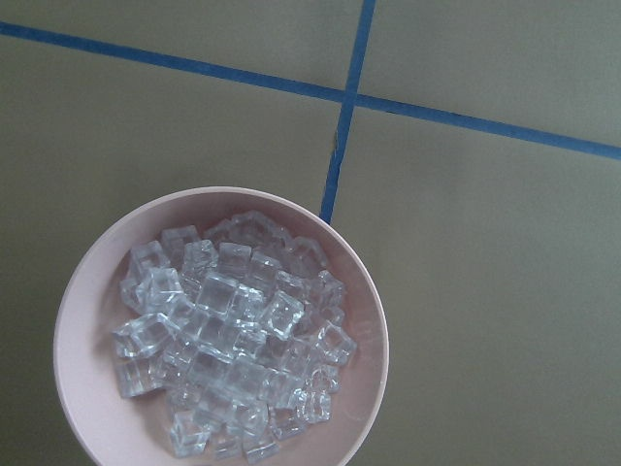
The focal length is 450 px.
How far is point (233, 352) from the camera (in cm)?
31.1
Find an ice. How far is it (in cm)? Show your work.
Pixel: (188, 437)
Opposite edges: (170, 436), (208, 429)
Size in pixels = sqrt((208 - 170)**2 + (436 - 429)**2) = 39 px
Physical size ~ 2.8 cm
Distance from the camera = focal length * physical size / size in pixels = 450 * 2.8 / 39 = 32.3 cm
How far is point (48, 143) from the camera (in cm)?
36.5
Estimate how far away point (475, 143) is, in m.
0.37
